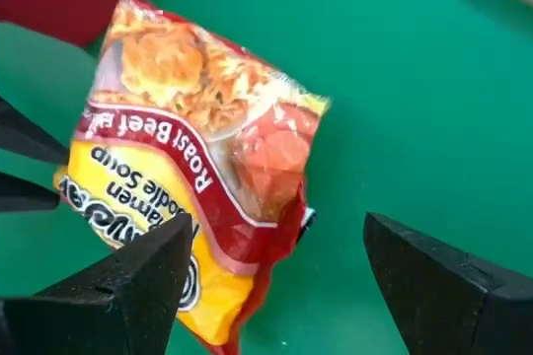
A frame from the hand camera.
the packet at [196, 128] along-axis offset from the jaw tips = 2.8 centimetres
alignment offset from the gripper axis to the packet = Left: 3.4 centimetres and up: 2.9 centimetres
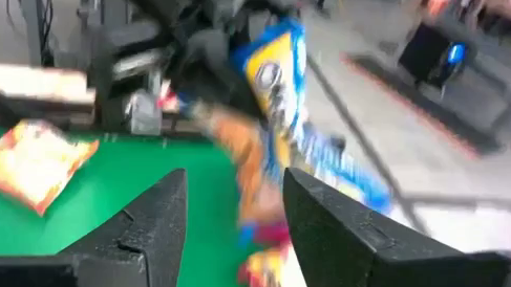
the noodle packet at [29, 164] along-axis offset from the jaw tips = 29.6 centimetres
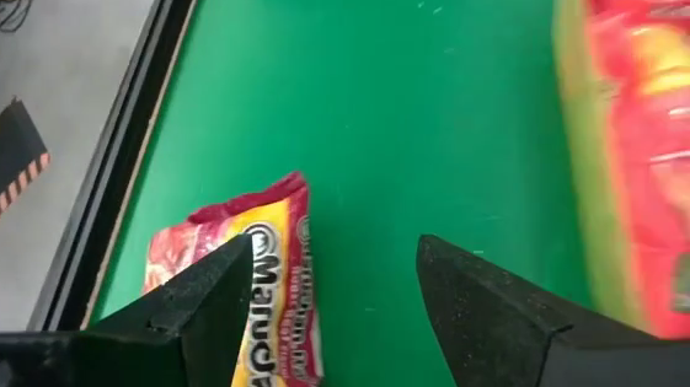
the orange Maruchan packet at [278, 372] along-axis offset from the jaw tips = 4.5 centimetres
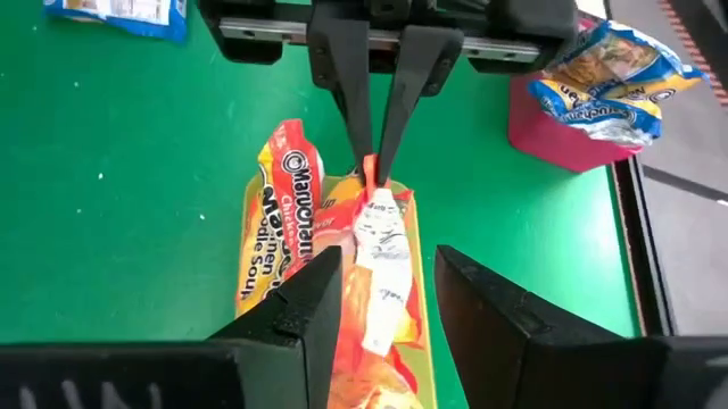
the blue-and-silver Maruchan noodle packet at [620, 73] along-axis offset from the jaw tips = 26.8 centimetres
